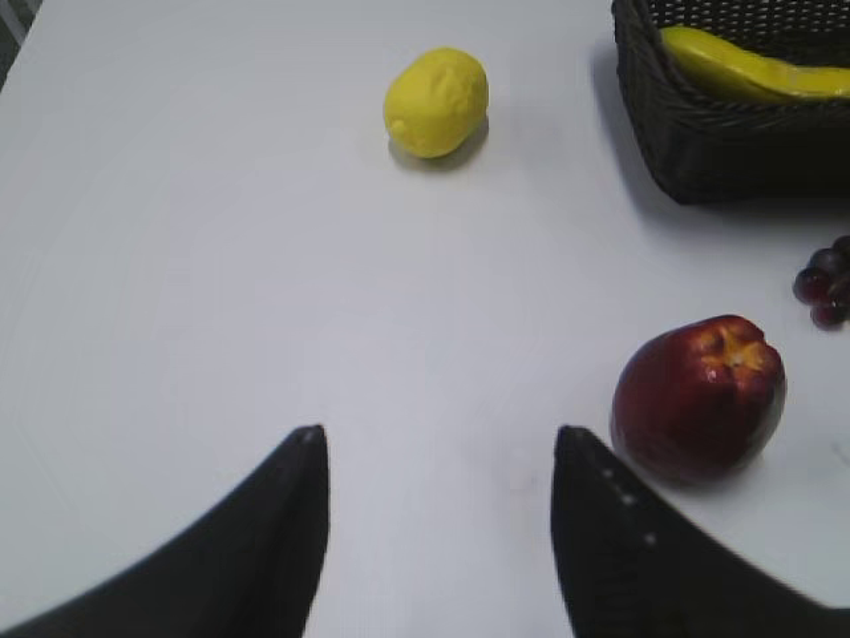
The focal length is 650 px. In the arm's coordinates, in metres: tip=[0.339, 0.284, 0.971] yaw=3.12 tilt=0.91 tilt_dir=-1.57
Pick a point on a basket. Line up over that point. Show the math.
Basket: at (717, 140)
Going straight down, the gripper lands at: (444, 612)
Offset right in the picture ≈ 0.145 m
Offset up in the picture ≈ 0.219 m
Picture right, in the arm's axes = (cos(yaw), sin(yaw)) = (cos(3.12), sin(3.12)) = (-1.000, 0.022)
Picture up, in the arm's axes = (-sin(yaw), cos(yaw)) = (-0.022, -1.000)
Move = offset right * picture right + offset up * picture up = 0.145 * (-1.000, 0.022) + 0.219 * (-0.022, -1.000) = (-0.150, -0.216) m
Target = tip + move = (0.339, 0.284) + (-0.150, -0.216) = (0.189, 0.068) m
Length of the move = sqrt((-0.150)^2 + (-0.216)^2) = 0.263 m
Lined up already (within 0.02 m)? 0.263 >= 0.02, so no
